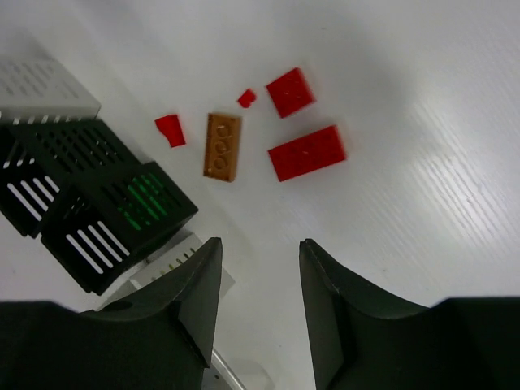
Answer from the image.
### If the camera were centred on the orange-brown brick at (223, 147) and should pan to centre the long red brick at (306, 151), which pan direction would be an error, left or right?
left

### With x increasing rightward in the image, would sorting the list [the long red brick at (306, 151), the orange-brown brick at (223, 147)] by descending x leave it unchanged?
yes

